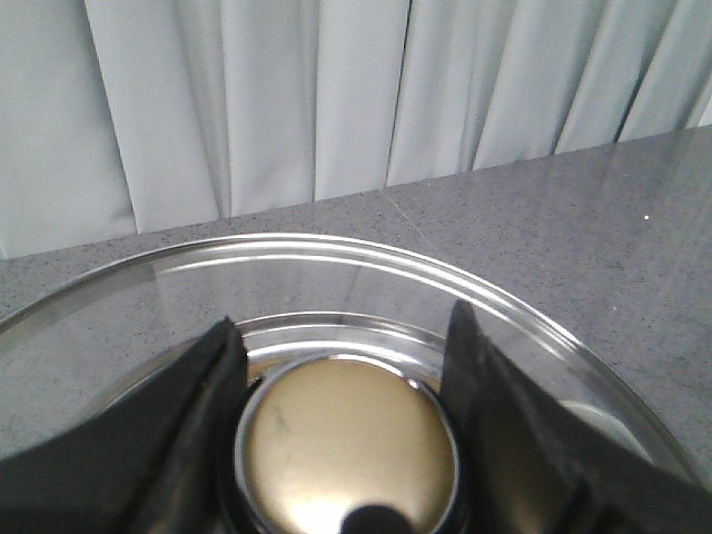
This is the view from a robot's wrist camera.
Q: Is the separation between the spot at pixel (x=444, y=488) and the camera under 6 inches? True or false?
A: true
Q: Measure how far the spot at pixel (x=670, y=89) and the spot at pixel (x=444, y=488) are from each other. (in inches) Number only.
A: 33.8
Q: What is the distance between the camera and the spot at pixel (x=670, y=89) in inches? Number only.
A: 31.0
Q: Need depth of the spot at pixel (x=140, y=342) from the camera. (in inches) Number only.
A: 16.0
Q: The spot at pixel (x=434, y=289) or the spot at pixel (x=20, y=462): which one is nearer the camera?
A: spot at pixel (x=20, y=462)
Q: Which is closer: the spot at pixel (x=51, y=223), the spot at pixel (x=386, y=138)?
A: spot at pixel (x=51, y=223)
